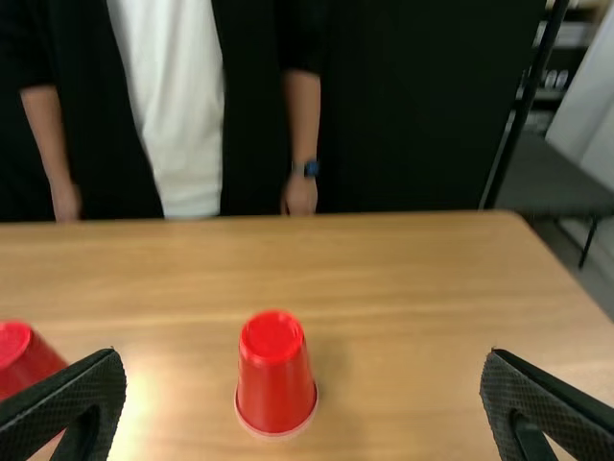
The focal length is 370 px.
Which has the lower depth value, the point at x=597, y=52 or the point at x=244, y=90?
the point at x=244, y=90
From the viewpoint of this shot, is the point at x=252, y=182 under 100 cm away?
yes
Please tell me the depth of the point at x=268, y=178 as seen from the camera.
73.3 cm
